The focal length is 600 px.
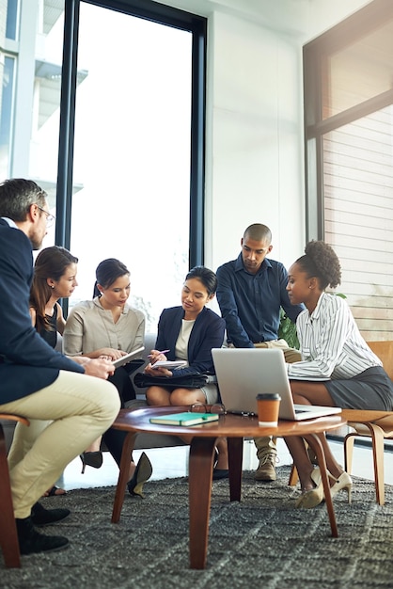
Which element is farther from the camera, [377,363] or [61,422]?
[377,363]

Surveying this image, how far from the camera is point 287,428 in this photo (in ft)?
5.92

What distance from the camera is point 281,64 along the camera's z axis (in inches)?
216

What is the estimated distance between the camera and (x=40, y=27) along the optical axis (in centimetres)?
450

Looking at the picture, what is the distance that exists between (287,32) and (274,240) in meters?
1.93

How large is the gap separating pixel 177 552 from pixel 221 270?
2108 millimetres

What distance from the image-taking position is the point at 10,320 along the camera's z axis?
5.77 feet

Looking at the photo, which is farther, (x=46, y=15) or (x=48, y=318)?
(x=46, y=15)

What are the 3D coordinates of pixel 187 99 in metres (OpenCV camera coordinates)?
(-0.08, -1.71, 5.29)

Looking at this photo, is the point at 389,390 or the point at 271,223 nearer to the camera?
the point at 389,390

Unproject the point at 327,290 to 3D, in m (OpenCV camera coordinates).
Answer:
(1.10, -0.04, 5.05)

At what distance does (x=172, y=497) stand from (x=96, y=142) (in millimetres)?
3090

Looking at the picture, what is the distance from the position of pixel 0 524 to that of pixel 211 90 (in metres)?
4.29

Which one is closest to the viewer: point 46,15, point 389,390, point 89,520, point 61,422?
point 61,422

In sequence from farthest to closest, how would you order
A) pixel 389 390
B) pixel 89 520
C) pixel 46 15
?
1. pixel 46 15
2. pixel 389 390
3. pixel 89 520

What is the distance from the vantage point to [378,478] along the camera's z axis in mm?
2461

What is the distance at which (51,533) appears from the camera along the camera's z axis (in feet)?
6.76

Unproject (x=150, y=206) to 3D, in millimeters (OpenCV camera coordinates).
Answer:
(-379, -731, 5008)

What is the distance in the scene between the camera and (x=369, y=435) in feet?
8.50

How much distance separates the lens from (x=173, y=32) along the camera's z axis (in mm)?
5250

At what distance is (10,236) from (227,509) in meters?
1.34

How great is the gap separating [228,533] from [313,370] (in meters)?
0.88

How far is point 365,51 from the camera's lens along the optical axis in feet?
16.2
